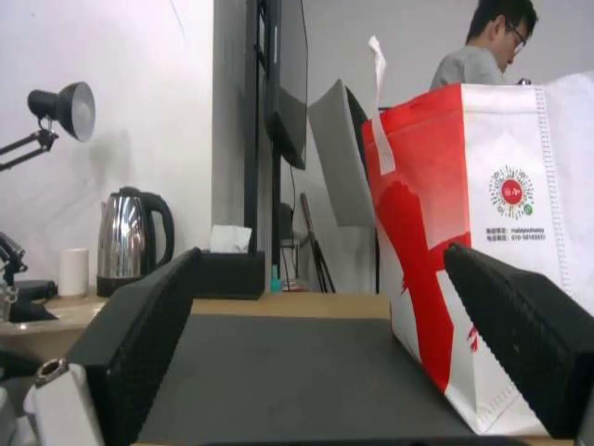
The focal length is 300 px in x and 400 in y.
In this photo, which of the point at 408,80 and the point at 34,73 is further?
the point at 408,80

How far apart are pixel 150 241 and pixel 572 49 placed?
3928mm

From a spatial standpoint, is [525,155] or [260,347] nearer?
[525,155]

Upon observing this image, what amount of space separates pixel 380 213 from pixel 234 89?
2.873 feet

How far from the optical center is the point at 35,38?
1.022 m

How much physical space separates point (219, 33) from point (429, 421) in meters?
1.012

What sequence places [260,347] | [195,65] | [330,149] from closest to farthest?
[260,347] < [195,65] < [330,149]

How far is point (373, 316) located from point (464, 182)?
443mm

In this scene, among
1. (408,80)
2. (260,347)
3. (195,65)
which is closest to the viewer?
(260,347)

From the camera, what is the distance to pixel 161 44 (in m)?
0.976

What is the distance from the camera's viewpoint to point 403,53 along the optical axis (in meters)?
3.184

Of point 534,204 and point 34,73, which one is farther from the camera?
point 34,73

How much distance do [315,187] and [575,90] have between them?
3183 mm

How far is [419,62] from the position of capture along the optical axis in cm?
314.4

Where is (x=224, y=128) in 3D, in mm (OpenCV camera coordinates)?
(-257, -253, 1055)

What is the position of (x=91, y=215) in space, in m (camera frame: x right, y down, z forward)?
(-0.697, -0.025, 1.013)

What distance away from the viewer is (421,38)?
314.4 cm

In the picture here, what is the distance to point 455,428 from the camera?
1.078 ft

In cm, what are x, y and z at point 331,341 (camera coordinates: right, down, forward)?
(6.1, 16.2, 57.1)

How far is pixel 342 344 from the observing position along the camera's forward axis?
55.9cm

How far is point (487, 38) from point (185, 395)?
157.3cm

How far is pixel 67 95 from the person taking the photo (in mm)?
776

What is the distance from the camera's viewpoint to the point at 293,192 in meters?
3.370
